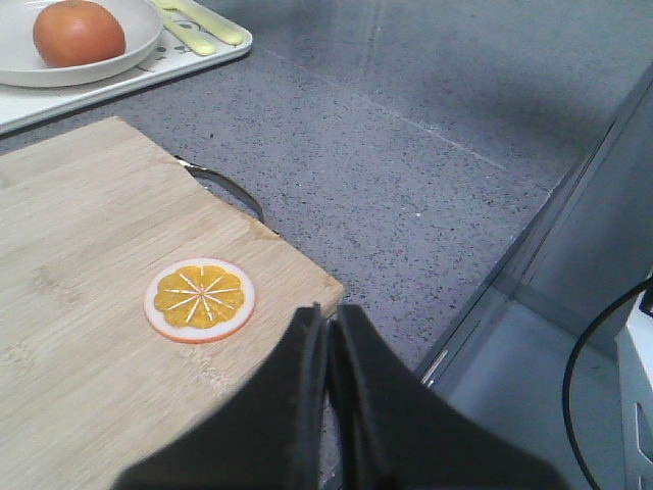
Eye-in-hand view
- What distance is the surface at column 110, row 414 from the camera at? Tell me briefly.
- Roughly 8.9 inches from the viewpoint.
- From the camera's viewpoint, is the surface at column 500, row 15 closer in than the surface at column 19, row 362? (Y/N)
- N
- Which one is closer to the lens, the surface at column 84, row 266 or the surface at column 81, row 420, in this image? Tell me briefly.
- The surface at column 81, row 420 is closer to the camera.
- Tell me if the surface at column 138, row 357 is beyond 4 inches from the camera. (Y/N)
- Y
- The surface at column 278, row 307 — depth? Tell me briefly.
- 10.9 inches.
